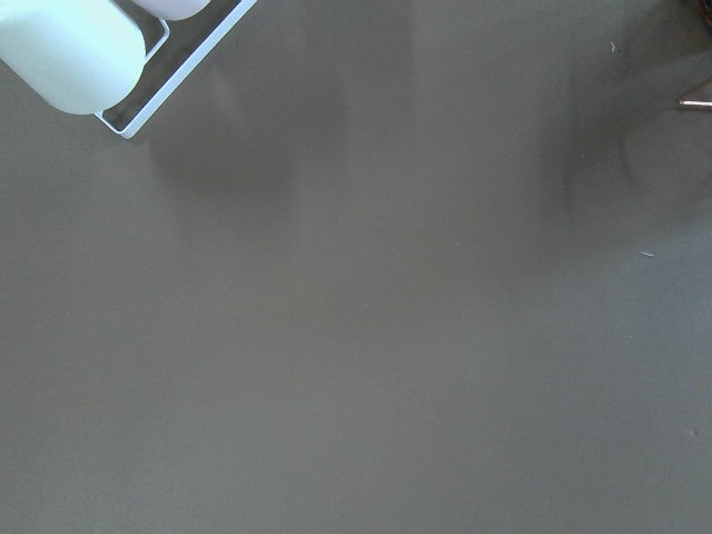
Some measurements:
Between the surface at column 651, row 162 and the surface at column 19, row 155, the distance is 19.5 in.
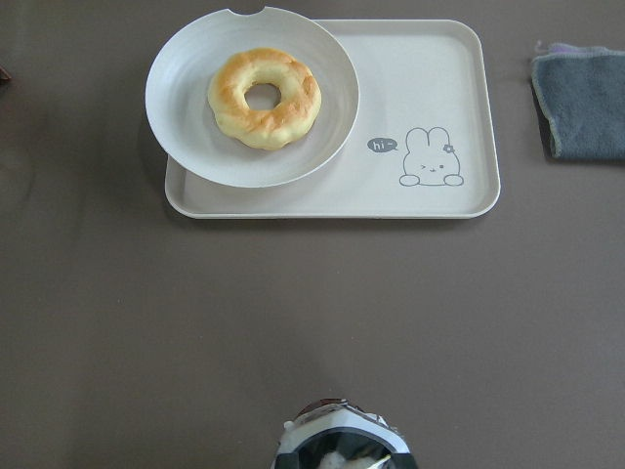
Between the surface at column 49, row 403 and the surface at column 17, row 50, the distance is 14.5 in.
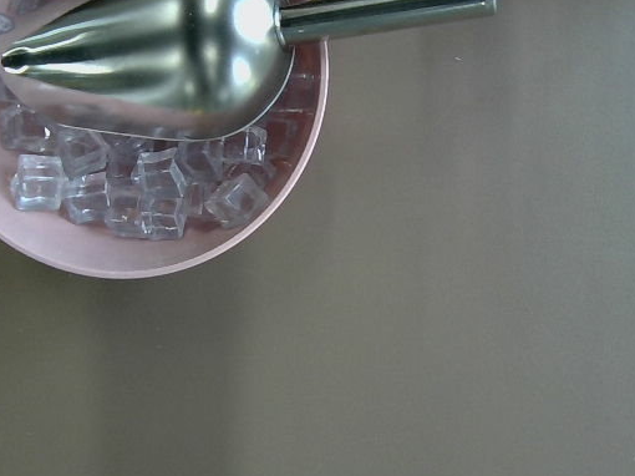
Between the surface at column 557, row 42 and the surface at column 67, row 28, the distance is 11.4 in.
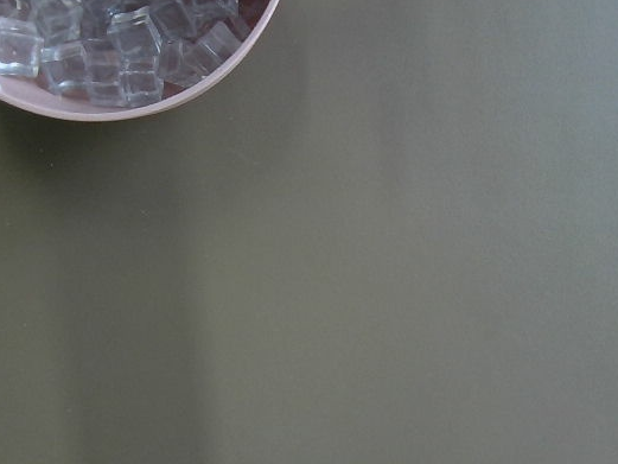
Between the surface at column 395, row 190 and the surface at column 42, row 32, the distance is 9.1 in.
